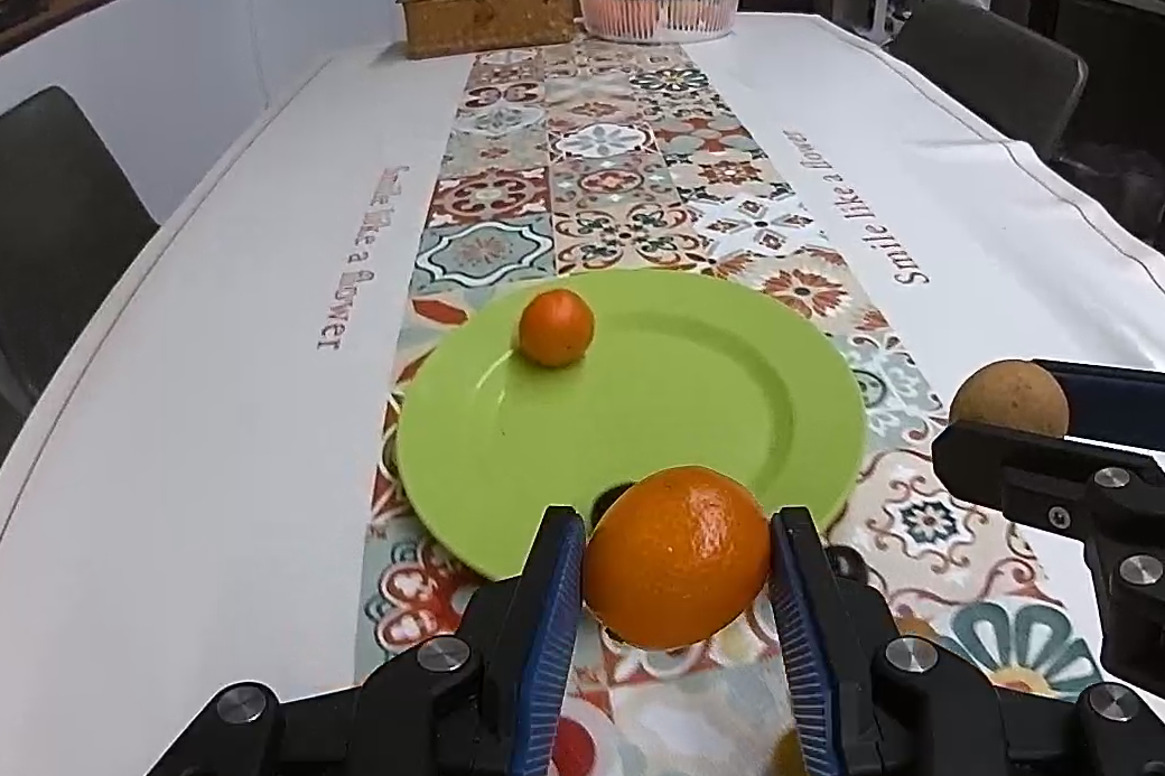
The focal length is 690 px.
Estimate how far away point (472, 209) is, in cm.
52.6
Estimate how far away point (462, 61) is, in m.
0.904
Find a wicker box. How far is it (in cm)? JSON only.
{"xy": [500, 11], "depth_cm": 91.1}
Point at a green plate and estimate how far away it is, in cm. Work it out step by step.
Location: (698, 371)
Edge pixels: (396, 449), (852, 374)
Apparent size = √((852 - 396)² + (449 - 374)²) = 462 px
Physical size ≈ 22.4 cm
Depth = focal length × physical size / apparent size = 690 × 22.4 / 462 = 33.5 cm
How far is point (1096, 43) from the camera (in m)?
1.763
